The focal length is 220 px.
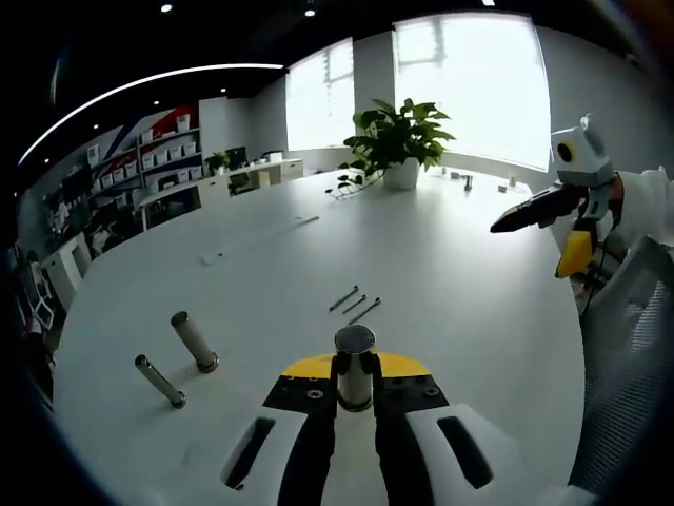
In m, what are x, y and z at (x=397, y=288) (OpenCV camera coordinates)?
(0.059, 0.040, 0.284)

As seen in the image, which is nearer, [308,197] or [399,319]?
[399,319]

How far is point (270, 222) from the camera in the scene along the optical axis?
0.525m

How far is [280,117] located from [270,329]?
456.7 centimetres

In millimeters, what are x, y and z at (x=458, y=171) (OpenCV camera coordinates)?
(810, -654, 1469)

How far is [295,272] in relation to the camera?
32.4cm

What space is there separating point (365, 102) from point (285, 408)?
122.10 inches

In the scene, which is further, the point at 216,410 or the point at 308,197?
the point at 308,197

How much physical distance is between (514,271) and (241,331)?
408 mm

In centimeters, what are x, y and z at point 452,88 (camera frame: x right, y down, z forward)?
(107.8, -182.1, 170.3)

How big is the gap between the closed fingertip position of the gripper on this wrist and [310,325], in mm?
127

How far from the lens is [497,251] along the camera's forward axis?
363 millimetres

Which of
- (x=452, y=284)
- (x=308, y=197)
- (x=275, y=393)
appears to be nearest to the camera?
(x=275, y=393)

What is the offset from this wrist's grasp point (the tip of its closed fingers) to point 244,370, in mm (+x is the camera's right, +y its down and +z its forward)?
(-105, 49, 59)

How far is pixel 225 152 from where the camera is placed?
2.794 meters

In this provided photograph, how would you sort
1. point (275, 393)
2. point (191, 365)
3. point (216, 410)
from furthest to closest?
point (191, 365), point (216, 410), point (275, 393)

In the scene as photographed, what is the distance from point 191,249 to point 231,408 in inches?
16.20

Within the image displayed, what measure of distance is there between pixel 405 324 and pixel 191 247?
48.9 centimetres

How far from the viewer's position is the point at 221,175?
2279 millimetres

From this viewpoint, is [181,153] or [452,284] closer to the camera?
[452,284]

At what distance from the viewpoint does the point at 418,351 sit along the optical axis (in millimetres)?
195

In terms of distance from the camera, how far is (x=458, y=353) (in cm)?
18.6

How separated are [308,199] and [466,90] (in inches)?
89.10

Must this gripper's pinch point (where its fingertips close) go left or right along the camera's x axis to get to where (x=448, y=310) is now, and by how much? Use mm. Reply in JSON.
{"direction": "right", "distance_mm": 110}

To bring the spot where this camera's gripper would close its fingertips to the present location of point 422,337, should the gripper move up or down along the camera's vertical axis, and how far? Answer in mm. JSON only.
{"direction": "down", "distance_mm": 23}

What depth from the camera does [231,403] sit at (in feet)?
0.464

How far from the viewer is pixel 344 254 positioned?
36.9 cm
